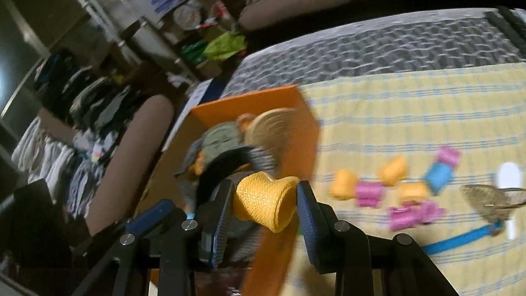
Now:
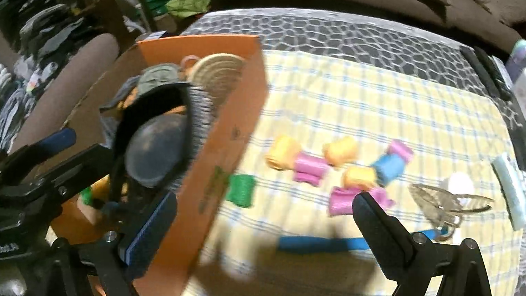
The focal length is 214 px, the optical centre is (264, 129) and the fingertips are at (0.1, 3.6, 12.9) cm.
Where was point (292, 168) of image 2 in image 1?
[354, 197]
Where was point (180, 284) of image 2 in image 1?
out of view
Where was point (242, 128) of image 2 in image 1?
[304, 170]
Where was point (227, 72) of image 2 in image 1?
[281, 124]
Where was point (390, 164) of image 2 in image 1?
[438, 173]
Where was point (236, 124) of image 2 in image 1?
[298, 169]
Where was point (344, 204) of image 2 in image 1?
[402, 220]
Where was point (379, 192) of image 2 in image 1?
[428, 205]
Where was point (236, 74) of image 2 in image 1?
[288, 123]
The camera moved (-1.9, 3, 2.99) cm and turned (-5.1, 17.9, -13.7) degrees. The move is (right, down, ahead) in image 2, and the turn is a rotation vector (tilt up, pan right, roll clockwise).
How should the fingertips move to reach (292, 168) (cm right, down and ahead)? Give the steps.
In image 1: (354, 197)
Lens distortion: too large to triangulate
Depth by eye ~ 22.0 cm
Right of the camera = (x - centre x) * depth / focal length = (292 - 264) * 22.0 / 214 = 2.9 cm
Down from the camera = (y - centre y) * depth / focal length = (168 - 129) * 22.0 / 214 = 4.0 cm
From the fingertips = (right, down, depth) - fingertips = (2.9, 4.0, 22.0) - (0.1, 3.6, 12.9) = (2.8, 0.4, 9.1) cm
Between the fingers? no
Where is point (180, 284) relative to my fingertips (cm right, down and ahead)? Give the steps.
In image 1: out of view, so can't triangulate
Depth by eye ~ 14.8 cm
Right of the camera ~ -7.8 cm
Down from the camera ~ 14.3 cm
From the fingertips = (right, down, depth) - fingertips = (-7.8, 14.3, 14.8) - (0.1, 3.6, 12.9) = (-7.9, 10.7, 1.9) cm
Between the fingers? no
